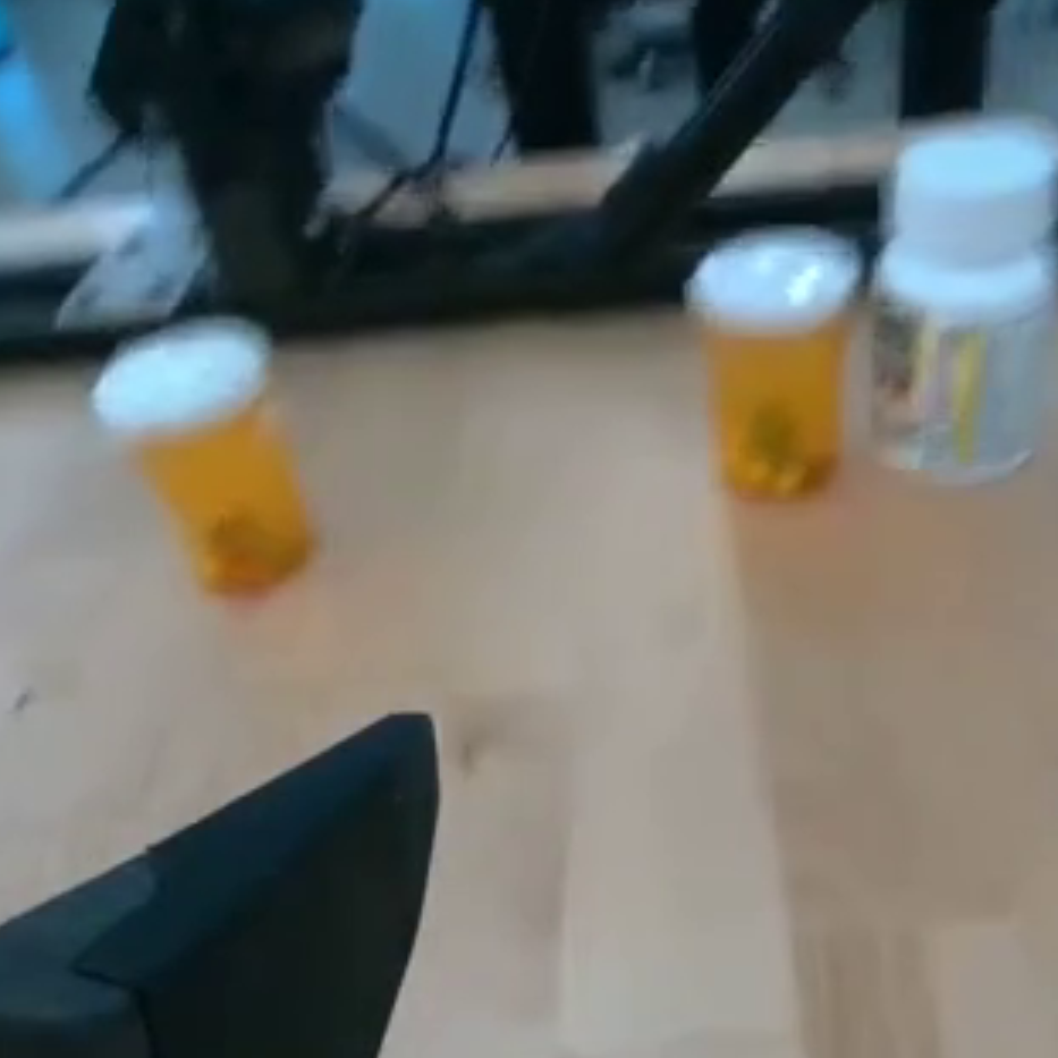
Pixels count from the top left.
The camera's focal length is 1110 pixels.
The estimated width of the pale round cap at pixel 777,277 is 5 cm.
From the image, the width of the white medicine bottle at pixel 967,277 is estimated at 5 cm.
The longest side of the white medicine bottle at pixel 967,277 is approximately 10 cm.
